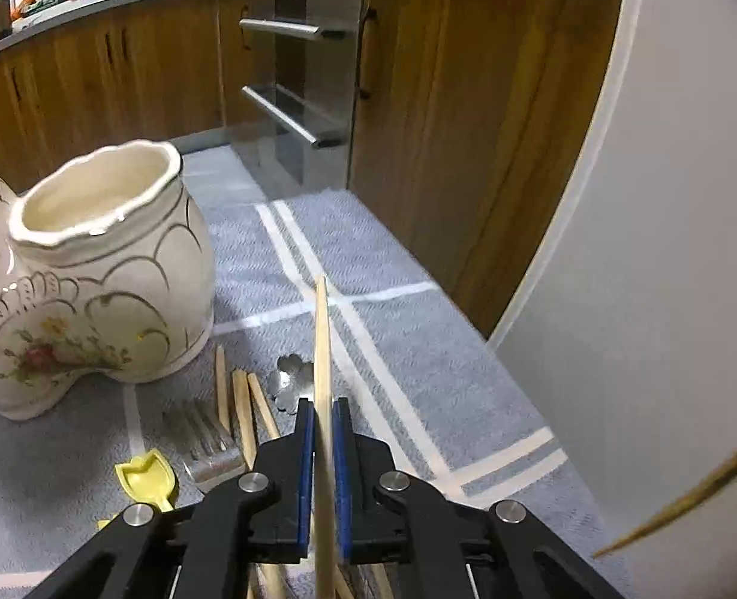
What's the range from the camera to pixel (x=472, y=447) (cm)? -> Approximately 16.3 centimeters.
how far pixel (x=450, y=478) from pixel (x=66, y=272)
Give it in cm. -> Best guess: 17.9 centimeters.
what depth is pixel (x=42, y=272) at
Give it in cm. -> Somewhere near 9.7 centimeters.
